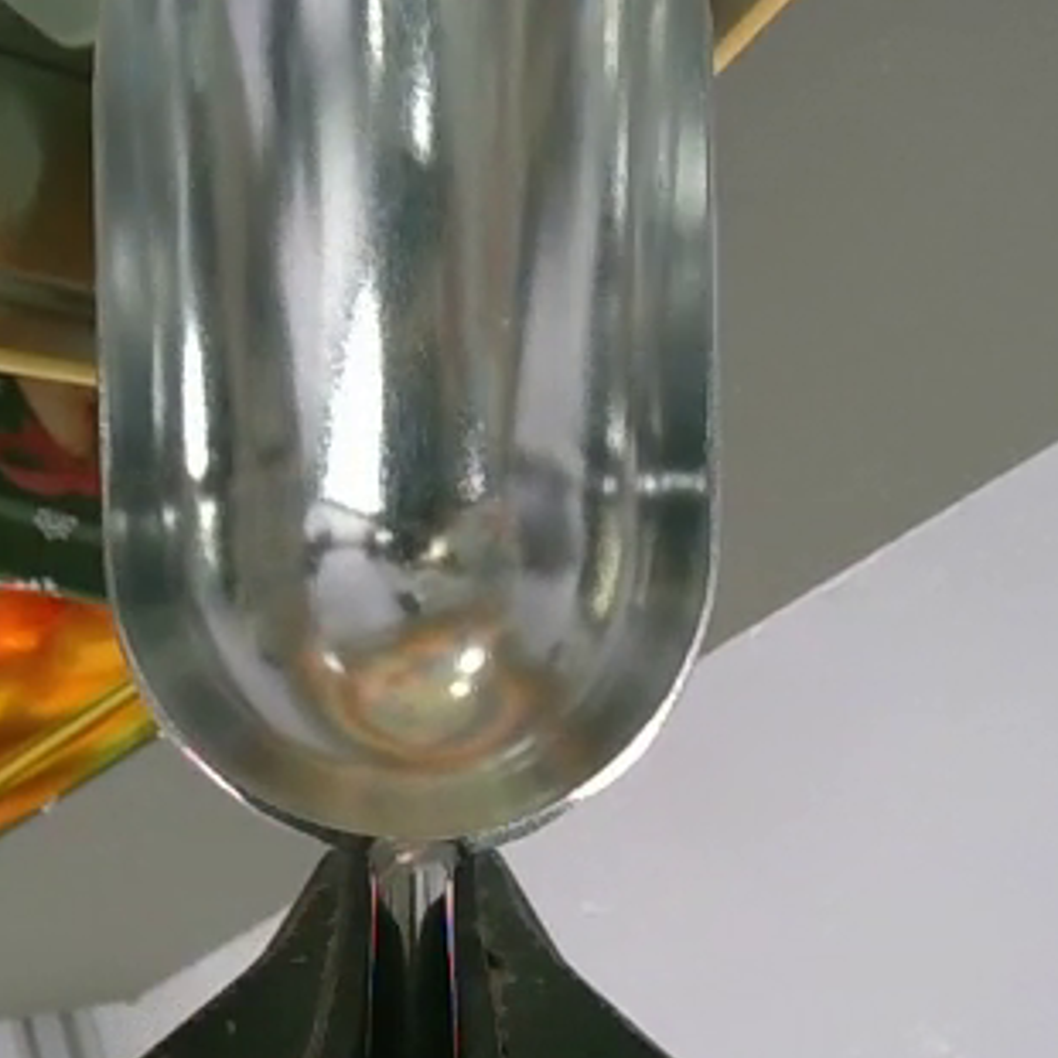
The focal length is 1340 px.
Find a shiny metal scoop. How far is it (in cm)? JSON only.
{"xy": [404, 90], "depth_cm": 11.9}
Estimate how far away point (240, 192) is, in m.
0.118
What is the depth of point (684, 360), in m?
0.125
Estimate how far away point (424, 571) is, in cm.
12.2
